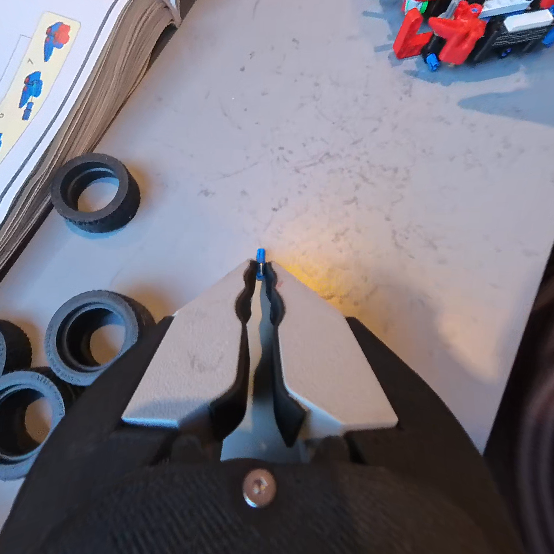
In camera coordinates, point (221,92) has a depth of 7 inches.
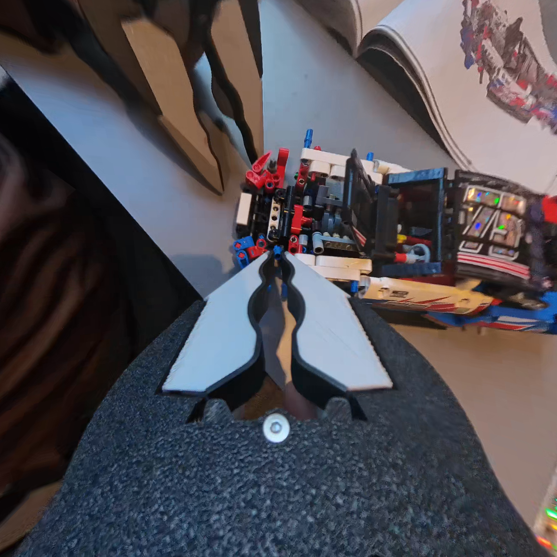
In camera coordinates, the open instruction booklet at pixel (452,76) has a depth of 9 inches.
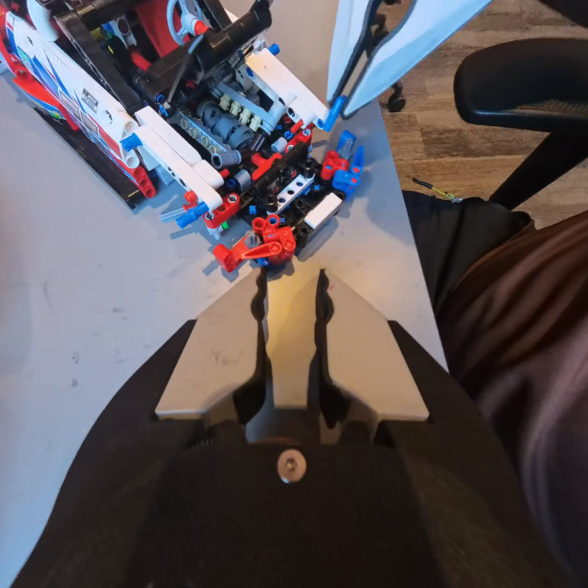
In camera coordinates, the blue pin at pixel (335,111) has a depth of 5 inches.
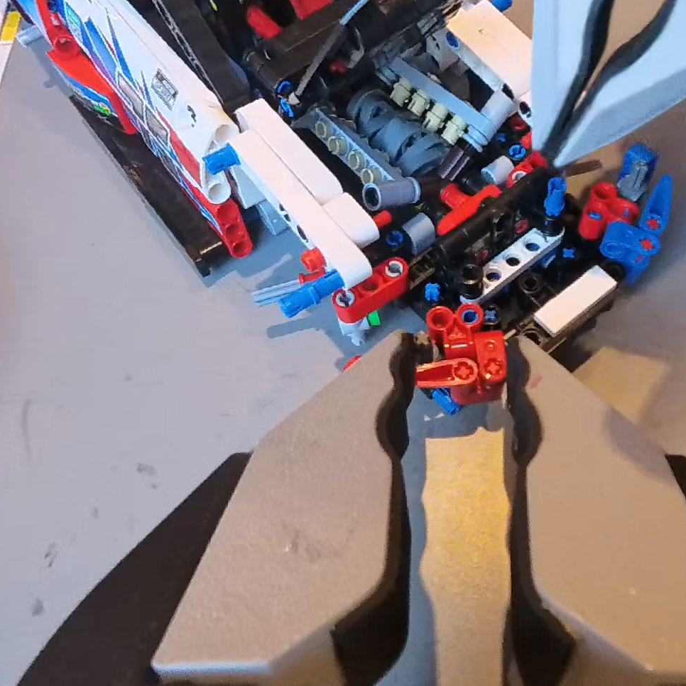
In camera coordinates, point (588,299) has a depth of 6 inches.
